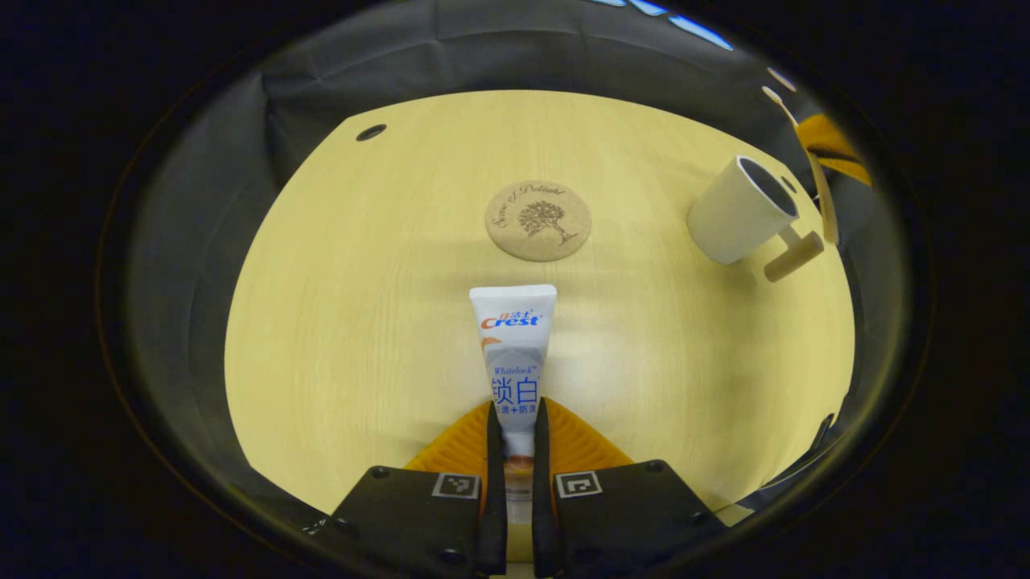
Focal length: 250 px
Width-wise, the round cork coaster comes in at 9.8 cm.
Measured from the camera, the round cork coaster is 22.4 cm away.
